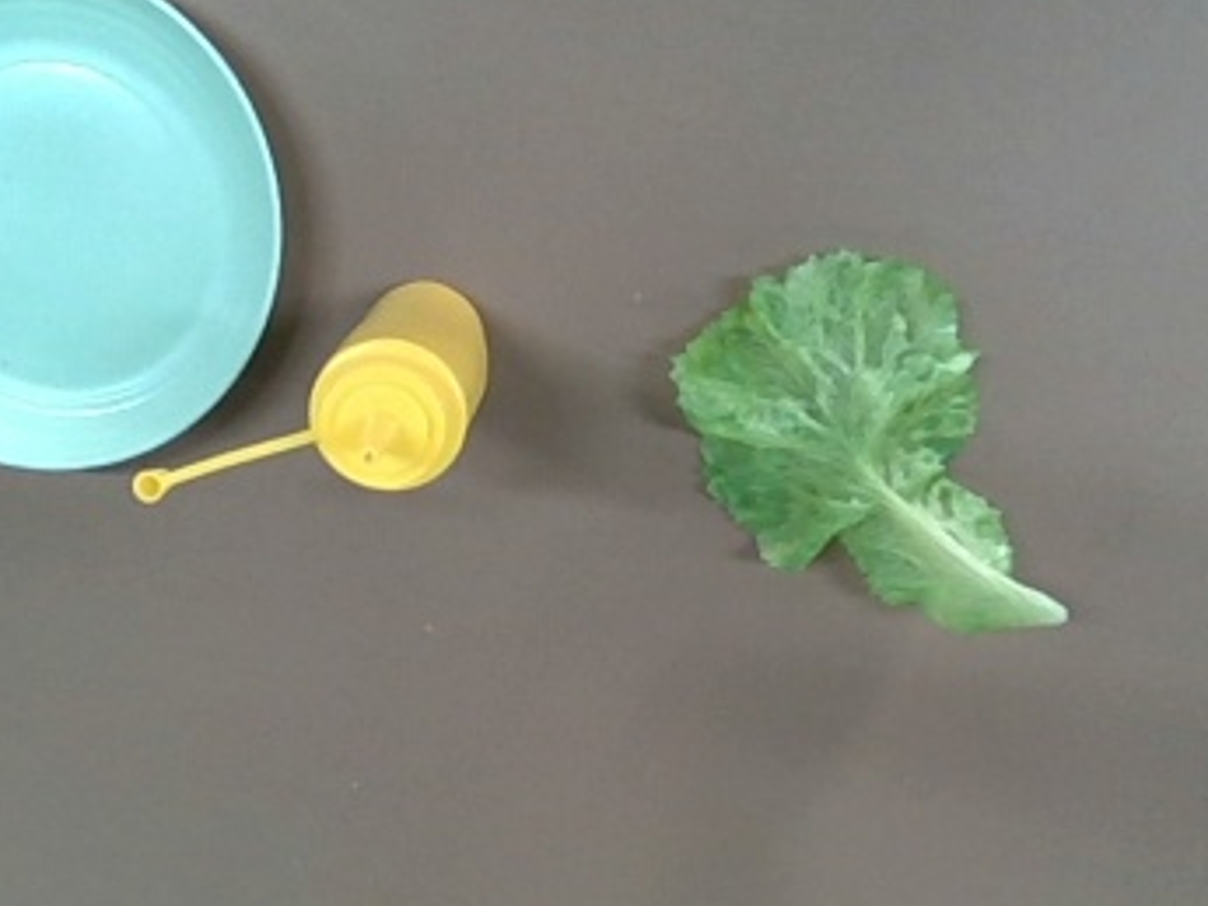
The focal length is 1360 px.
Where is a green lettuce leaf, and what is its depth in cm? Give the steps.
Location: (831, 404)
Edges: (788, 269), (905, 603)
Size in pixels = √((905 - 788)² + (603 - 269)²) = 354 px
Physical size ≈ 14.0 cm
Distance = focal length · physical size / size in pixels = 1360 · 14.0 / 354 = 53.8 cm
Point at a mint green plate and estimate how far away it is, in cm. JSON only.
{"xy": [29, 169], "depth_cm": 53.6}
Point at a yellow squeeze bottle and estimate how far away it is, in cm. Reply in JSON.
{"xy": [393, 404], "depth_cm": 40.1}
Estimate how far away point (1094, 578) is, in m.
0.546
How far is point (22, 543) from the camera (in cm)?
58.4
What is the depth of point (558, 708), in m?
0.582
